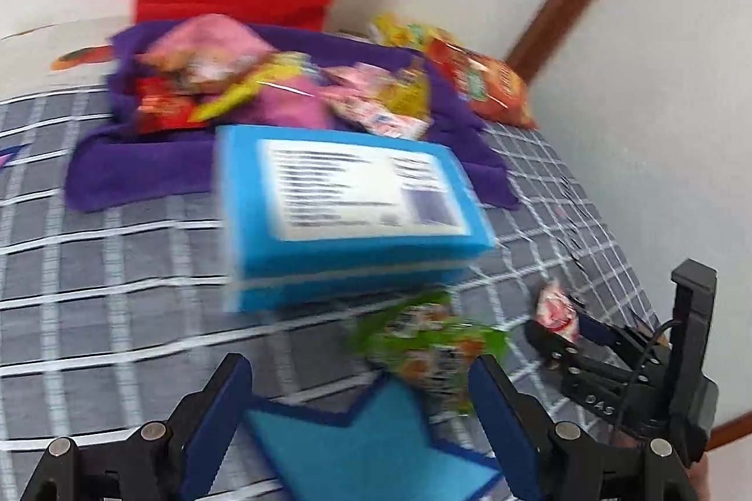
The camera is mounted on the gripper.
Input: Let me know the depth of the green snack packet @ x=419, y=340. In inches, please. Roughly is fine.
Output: Roughly 7 inches.
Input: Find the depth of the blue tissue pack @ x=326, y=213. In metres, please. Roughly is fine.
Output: Roughly 0.17 metres.
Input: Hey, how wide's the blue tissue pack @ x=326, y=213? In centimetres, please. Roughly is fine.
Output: Roughly 10 centimetres.
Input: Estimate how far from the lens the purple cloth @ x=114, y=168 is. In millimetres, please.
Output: Roughly 166 millimetres.
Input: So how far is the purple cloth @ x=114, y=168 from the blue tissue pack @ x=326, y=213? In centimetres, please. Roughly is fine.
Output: Roughly 13 centimetres.
